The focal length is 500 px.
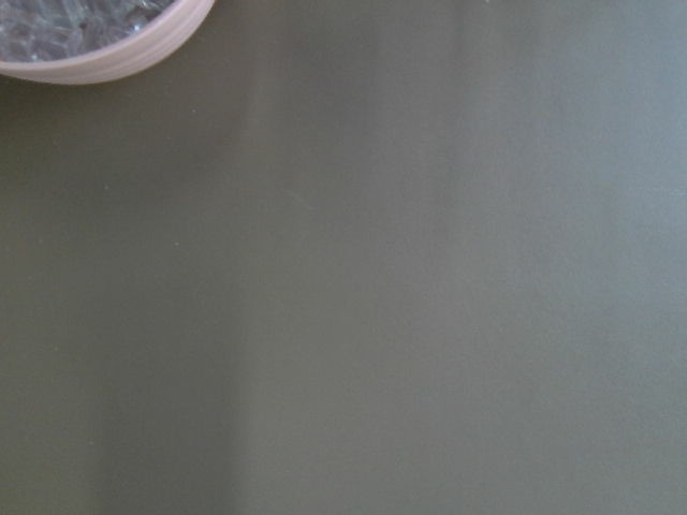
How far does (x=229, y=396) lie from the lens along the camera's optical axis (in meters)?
0.320

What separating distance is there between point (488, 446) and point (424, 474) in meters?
0.047

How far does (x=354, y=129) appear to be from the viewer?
32.9 centimetres

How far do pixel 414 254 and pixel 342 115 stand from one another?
10.4 cm

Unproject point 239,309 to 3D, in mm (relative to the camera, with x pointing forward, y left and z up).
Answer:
(321, 68, -35)

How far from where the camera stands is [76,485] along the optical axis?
31.2 cm

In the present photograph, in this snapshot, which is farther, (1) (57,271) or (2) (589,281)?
(2) (589,281)

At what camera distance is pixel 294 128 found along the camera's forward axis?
32.6 centimetres

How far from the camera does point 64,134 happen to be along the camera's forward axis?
0.316 m

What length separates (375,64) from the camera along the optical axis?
1.085ft

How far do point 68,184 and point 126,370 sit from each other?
0.125 m

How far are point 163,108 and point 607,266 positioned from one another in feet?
1.029

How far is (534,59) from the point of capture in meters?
0.338

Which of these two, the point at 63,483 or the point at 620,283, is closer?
the point at 63,483

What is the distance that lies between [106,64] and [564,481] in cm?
38.1

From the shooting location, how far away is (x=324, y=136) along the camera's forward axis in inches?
12.89

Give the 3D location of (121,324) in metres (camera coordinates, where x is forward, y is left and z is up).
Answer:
(0.316, 0.142, -0.044)

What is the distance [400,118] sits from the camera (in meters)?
0.331

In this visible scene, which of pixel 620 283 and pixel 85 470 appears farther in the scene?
pixel 620 283

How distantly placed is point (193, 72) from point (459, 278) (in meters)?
0.221

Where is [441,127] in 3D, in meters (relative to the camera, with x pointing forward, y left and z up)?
(0.333, -0.065, 0.086)
